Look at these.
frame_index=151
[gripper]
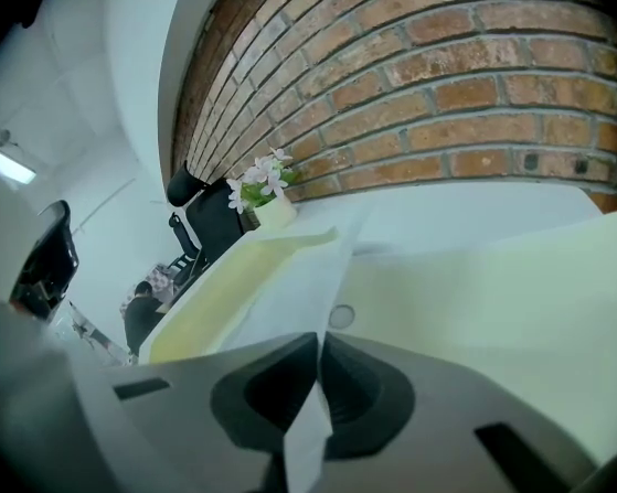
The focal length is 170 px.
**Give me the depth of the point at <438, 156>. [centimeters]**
23.4cm

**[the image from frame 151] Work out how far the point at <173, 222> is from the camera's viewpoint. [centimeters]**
195.7cm

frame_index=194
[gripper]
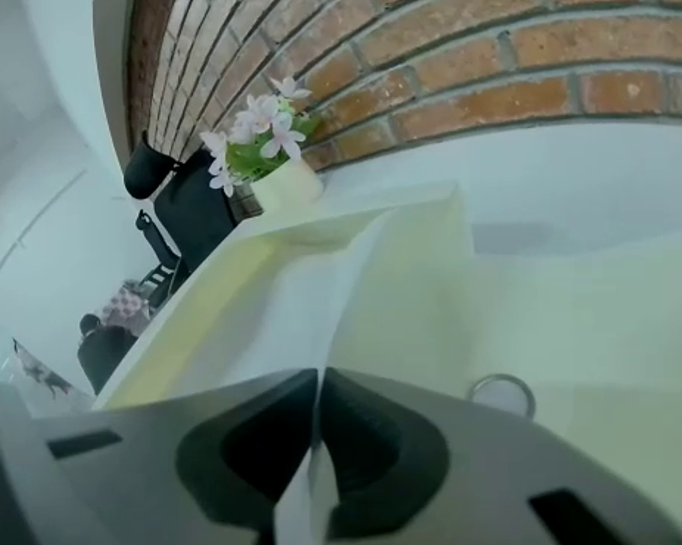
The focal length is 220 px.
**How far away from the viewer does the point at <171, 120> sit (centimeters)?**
56.0cm

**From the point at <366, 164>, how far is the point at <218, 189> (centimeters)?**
54.4cm

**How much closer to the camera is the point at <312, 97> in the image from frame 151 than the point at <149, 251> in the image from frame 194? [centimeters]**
182.1cm

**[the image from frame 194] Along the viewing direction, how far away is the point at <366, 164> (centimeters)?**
36.1cm

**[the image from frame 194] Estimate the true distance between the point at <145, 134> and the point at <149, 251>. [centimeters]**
233.3cm

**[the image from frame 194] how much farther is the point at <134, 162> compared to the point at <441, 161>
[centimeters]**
30.2cm

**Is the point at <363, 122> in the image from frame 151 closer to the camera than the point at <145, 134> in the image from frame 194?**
Yes

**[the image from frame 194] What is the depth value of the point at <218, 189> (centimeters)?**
64.7cm

